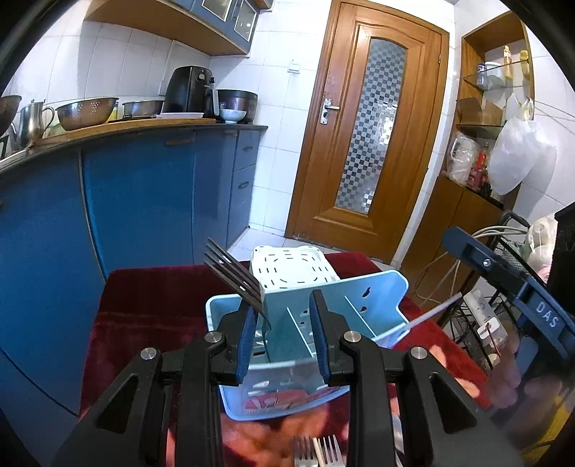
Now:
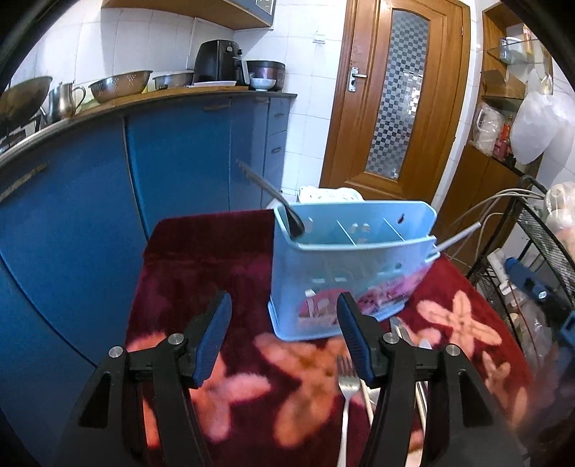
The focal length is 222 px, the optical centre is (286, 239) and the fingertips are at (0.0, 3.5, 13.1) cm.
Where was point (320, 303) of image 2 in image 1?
[267, 401]
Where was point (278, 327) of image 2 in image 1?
[229, 407]
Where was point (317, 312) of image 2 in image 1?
[265, 405]
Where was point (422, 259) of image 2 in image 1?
[390, 343]
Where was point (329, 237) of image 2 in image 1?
[277, 328]
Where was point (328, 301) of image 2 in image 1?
[276, 399]
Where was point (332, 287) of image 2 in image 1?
[278, 389]
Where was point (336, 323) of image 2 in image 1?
[290, 407]
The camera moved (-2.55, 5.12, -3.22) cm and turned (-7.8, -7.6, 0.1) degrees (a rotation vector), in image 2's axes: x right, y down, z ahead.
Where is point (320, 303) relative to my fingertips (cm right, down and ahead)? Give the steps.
Match in image 1: (267, 401)
Lens distortion: too large to triangulate
Estimated depth ≈ 19.1 cm
Right of the camera ≈ 3.0 cm
Down from the camera ≈ 5.7 cm
Offset = (right, down, depth) − fingertips = (3.0, 5.7, 19.1) − (0.0, 3.5, 13.1) = (3.0, 2.2, 6.0) cm
Is that point where the fingertips would close? no
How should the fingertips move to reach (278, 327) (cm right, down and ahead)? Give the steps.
Match in image 1: (229, 407)
Lens distortion: too large to triangulate
Estimated depth ≈ 23.4 cm
Right of the camera ≈ -0.9 cm
Down from the camera ≈ 9.8 cm
Offset = (right, down, depth) − fingertips = (-0.9, 9.8, 23.4) − (0.0, 3.5, 13.1) = (-0.9, 6.3, 10.3) cm
Is that point where the fingertips would close? no
